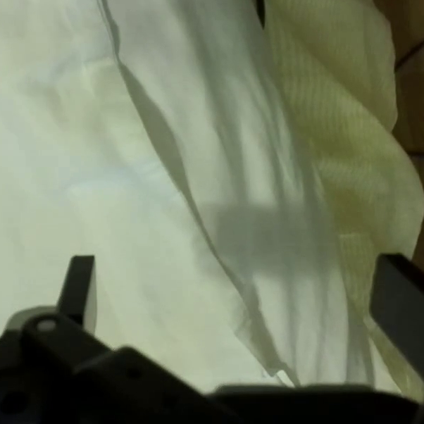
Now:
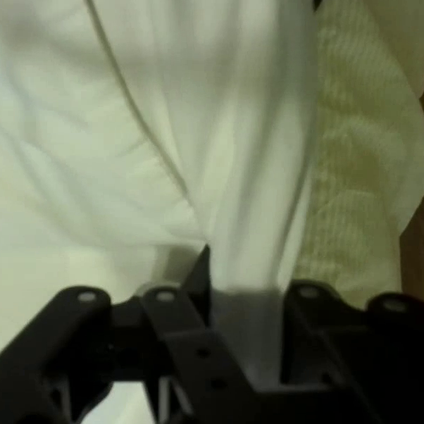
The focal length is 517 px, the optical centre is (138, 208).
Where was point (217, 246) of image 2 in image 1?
moved
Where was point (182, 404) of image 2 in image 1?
on the gripper
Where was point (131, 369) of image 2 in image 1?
on the gripper
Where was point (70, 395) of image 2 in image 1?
on the gripper
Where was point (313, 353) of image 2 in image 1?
on the gripper
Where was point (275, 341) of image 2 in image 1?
on the gripper
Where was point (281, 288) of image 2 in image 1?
on the gripper
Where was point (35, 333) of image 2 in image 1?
on the gripper
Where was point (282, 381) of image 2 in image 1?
on the gripper
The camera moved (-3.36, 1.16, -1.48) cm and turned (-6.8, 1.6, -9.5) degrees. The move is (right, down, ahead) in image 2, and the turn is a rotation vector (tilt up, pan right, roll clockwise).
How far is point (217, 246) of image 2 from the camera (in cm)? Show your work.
Same point in image 1: it moved, so can't triangulate
Estimated depth ≈ 14.4 cm
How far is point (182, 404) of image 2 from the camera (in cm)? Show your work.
Same point in image 1: it moves with the camera, so can't triangulate
Estimated depth ≈ 9.1 cm
